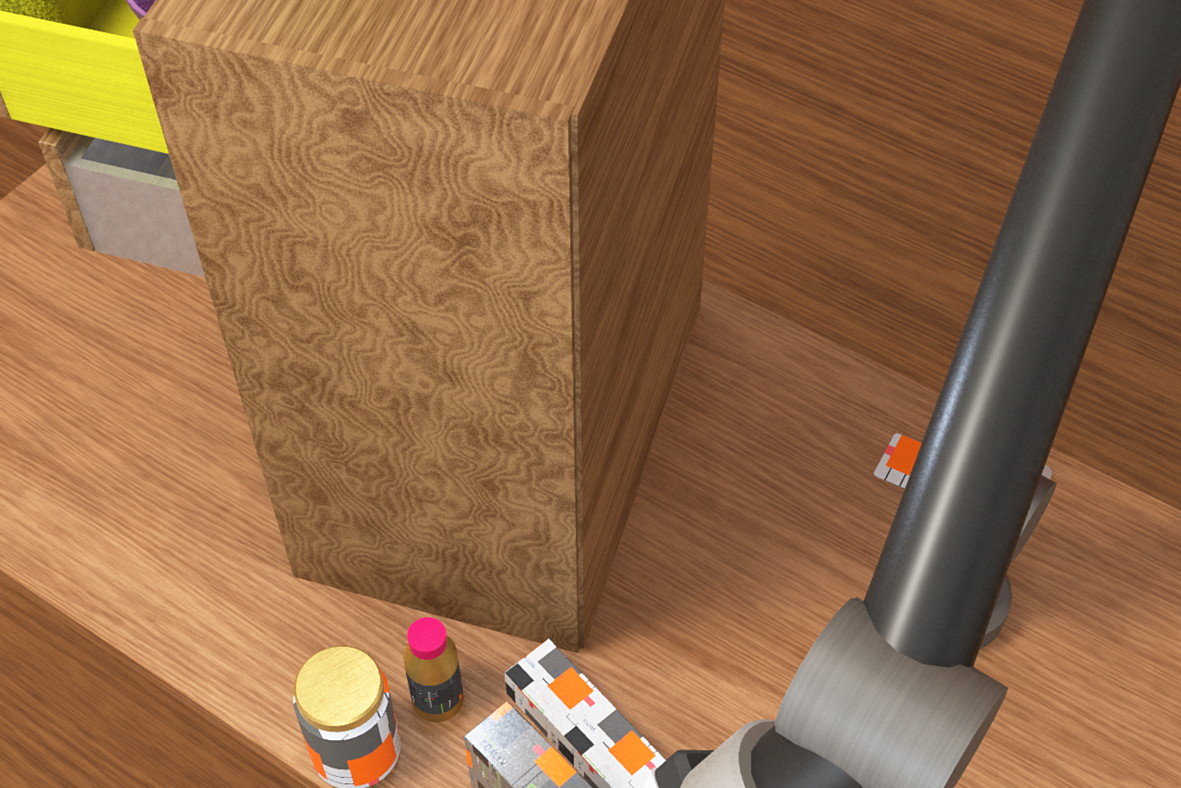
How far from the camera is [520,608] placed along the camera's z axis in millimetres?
1302

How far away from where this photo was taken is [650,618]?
135.4cm

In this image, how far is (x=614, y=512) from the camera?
1.323 meters

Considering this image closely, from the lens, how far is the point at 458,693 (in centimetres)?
128.1

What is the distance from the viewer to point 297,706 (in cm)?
118.6

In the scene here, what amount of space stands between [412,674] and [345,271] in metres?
0.370

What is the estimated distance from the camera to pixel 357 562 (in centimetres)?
132.3

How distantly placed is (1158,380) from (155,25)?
205.1 cm

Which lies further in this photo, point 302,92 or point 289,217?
point 289,217

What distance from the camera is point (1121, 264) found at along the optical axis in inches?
107.56

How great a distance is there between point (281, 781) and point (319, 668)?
1044 mm

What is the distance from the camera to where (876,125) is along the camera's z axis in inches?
115.77

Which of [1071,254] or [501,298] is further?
[501,298]

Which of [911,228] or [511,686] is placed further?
[911,228]

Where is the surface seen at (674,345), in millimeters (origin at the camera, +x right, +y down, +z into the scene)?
(76, -44, 1442)

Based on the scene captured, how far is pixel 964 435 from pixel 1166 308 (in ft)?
6.940

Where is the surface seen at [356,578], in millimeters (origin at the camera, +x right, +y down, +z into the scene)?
(-198, 156, 1346)
